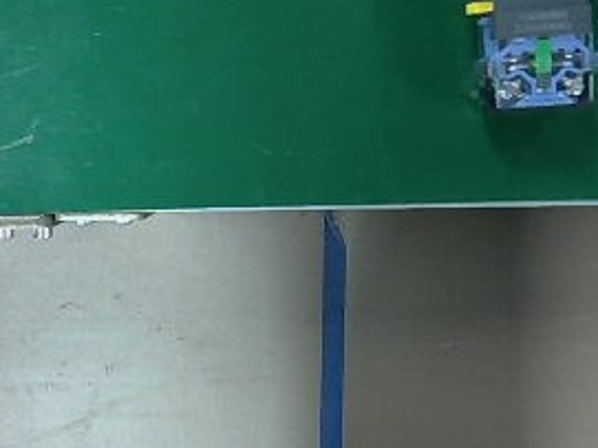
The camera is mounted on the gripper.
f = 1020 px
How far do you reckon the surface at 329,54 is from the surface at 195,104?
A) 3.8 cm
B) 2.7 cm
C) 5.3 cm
C
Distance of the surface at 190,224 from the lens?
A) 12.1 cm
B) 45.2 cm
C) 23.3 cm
B
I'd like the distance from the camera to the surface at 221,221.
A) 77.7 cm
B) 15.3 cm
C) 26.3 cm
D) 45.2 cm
D
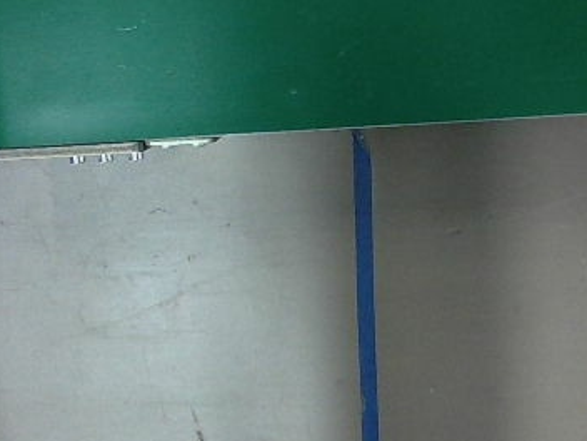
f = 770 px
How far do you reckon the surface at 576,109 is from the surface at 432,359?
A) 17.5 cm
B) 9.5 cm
A
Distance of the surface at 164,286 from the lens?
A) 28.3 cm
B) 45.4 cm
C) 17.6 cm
B
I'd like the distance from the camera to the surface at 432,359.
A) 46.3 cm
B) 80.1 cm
A
